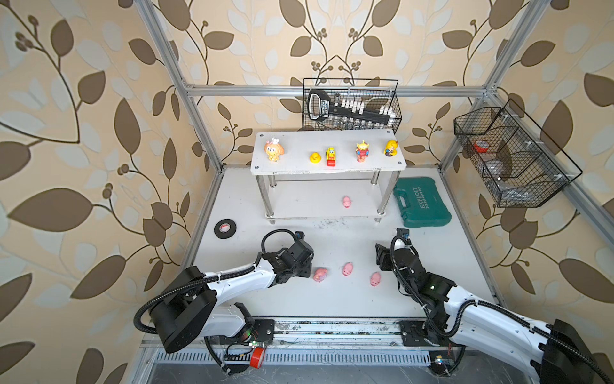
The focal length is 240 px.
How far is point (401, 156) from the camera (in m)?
0.776
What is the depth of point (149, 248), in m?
0.769
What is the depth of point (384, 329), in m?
0.757
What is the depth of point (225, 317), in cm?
57.0
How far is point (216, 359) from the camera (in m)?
0.702
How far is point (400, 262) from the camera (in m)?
0.615
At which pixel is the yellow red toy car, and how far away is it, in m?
(330, 153), 0.750 m
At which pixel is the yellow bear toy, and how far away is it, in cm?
(390, 149), 76.1 cm
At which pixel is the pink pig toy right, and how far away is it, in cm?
(346, 202), 97.6 cm
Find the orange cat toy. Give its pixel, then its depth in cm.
(273, 150), 72.2 cm
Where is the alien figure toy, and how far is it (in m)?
(362, 150), 0.717 m
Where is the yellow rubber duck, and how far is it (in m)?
(315, 157), 0.739 m
